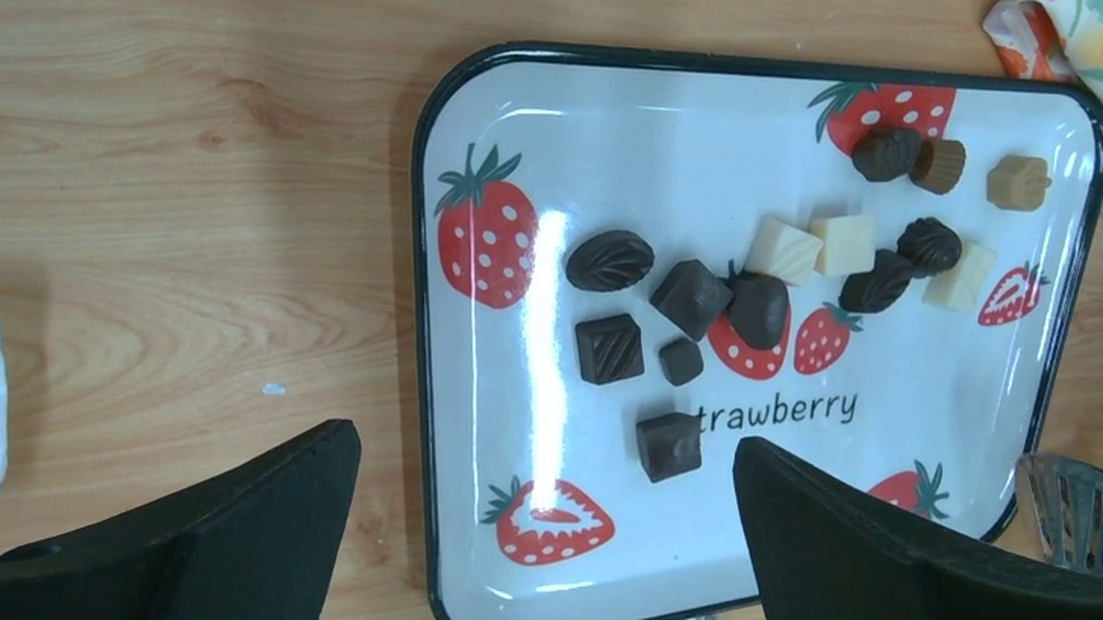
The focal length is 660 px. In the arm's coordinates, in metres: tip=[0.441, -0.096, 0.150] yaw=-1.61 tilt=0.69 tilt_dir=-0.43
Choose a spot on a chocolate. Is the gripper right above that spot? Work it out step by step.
Chocolate: at (612, 261)
Spot straight below the gripper: (453, 333)
Gap right in the picture ≈ 0.064 m
Gap up in the picture ≈ 0.029 m
Picture right, in the arm's axes = (cos(yaw), sin(yaw)) = (cos(-1.61), sin(-1.61)) = (-0.039, -0.999)
Picture up, in the arm's axes = (-sin(yaw), cos(yaw)) = (0.999, -0.039)
Move = gap right * picture right + gap up * picture up = 0.064 * (-0.039, -0.999) + 0.029 * (0.999, -0.039) = (0.026, -0.065) m
Goal = tip + move = (0.441, -0.096) + (0.026, -0.065) = (0.467, -0.161) m
Distance to move = sqrt(0.026^2 + (-0.065)^2) = 0.070 m
Lined up (within 0.02 m)? 0.070 >= 0.02, so no
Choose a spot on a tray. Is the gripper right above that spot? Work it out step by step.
Tray: at (656, 144)
Spot straight below the gripper: (453, 333)
Gap right in the picture ≈ 0.085 m
Gap up in the picture ≈ 0.076 m
Picture right, in the arm's axes = (cos(yaw), sin(yaw)) = (cos(-1.61), sin(-1.61)) = (-0.039, -0.999)
Picture up, in the arm's axes = (-sin(yaw), cos(yaw)) = (0.999, -0.039)
Move = gap right * picture right + gap up * picture up = 0.085 * (-0.039, -0.999) + 0.076 * (0.999, -0.039) = (0.073, -0.088) m
Goal = tip + move = (0.441, -0.096) + (0.073, -0.088) = (0.514, -0.184) m
Distance to move = sqrt(0.073^2 + (-0.088)^2) = 0.114 m
Lined up (within 0.02 m)? 0.114 >= 0.02, so no
